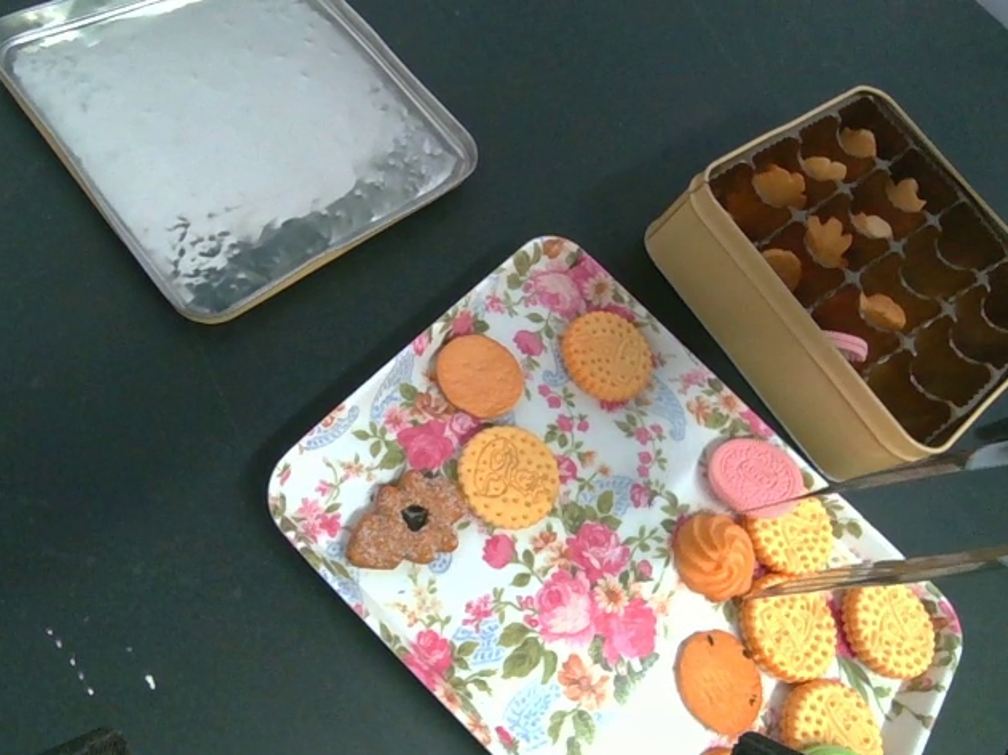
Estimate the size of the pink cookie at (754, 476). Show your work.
True size ≈ 4.4 cm
Edges: (710, 455), (795, 497)
Size in pixels = √((795 - 710)² + (497 - 455)²) = 95 px
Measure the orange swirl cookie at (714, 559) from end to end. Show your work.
True size ≈ 4.0 cm
Edges: (714, 514), (714, 600)
Size in pixels = 600 - 514 = 86 px
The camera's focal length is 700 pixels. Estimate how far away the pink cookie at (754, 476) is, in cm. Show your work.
Depth = focal length · true size / size in pixels = 700 · 4.4 / 95 = 32.4 cm
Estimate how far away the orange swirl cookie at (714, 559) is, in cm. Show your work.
Depth = focal length · true size / size in pixels = 700 · 4.0 / 86 = 32.6 cm
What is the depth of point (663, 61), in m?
0.46
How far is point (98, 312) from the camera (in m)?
0.30
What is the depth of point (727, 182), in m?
0.38
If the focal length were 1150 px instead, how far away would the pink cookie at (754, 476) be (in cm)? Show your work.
Depth = focal length · true size / size in pixels = 1150 · 4.4 / 95 = 53.3 cm
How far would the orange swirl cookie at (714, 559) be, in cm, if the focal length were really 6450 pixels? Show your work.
Depth = focal length · true size / size in pixels = 6450 · 4.0 / 86 = 300.0 cm
